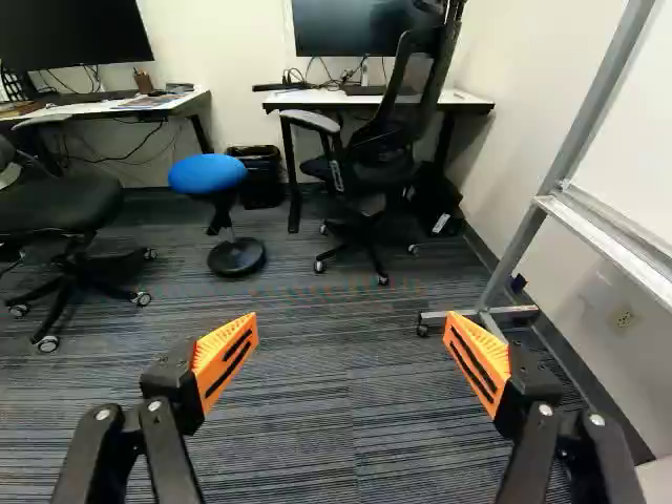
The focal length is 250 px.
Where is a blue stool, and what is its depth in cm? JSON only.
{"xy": [208, 177], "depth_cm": 101.4}
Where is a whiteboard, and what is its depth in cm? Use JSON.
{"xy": [624, 168], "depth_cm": 53.6}
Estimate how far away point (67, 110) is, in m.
1.183
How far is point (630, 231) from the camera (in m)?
0.532
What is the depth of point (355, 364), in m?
1.025
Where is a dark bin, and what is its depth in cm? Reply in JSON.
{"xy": [263, 191], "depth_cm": 188.9}
